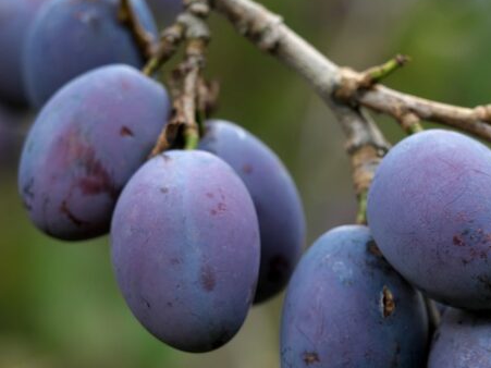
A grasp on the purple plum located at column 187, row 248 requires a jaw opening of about 3.2 cm.
